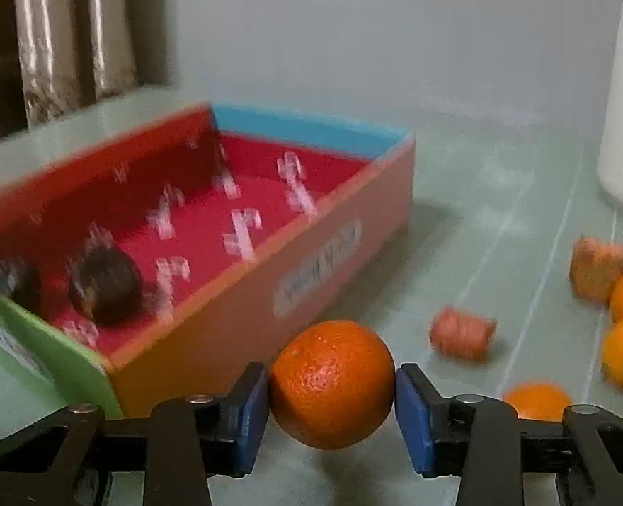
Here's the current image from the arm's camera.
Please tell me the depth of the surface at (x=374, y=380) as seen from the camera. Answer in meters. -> 0.122 m
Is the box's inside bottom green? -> No, the inside bottom of the box is red.
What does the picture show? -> A gripper holds a small orange fruit beside a colourful open box with a red interior, with more small objects on a pale green surface.
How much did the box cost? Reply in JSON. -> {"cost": null, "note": "The photo can't show what the box cost."}
